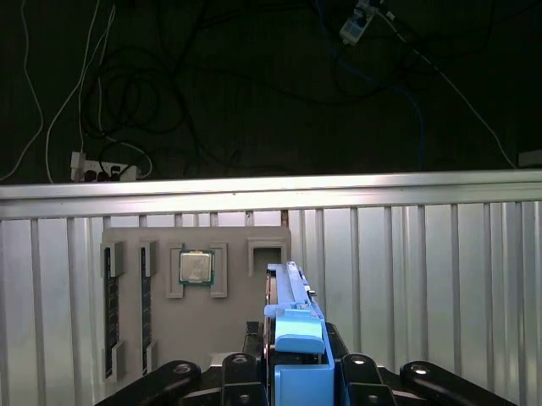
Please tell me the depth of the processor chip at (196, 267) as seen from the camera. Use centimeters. Depth: 35.7 cm.
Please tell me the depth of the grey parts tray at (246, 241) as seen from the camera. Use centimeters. Depth: 36.9 cm.
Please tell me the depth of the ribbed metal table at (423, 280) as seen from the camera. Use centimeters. Depth: 39.1 cm.
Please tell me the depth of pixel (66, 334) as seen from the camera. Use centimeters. Depth: 37.3 cm.
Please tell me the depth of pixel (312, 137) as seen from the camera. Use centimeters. Depth: 122.0 cm.
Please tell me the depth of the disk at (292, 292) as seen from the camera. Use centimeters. Depth: 17.4 cm.
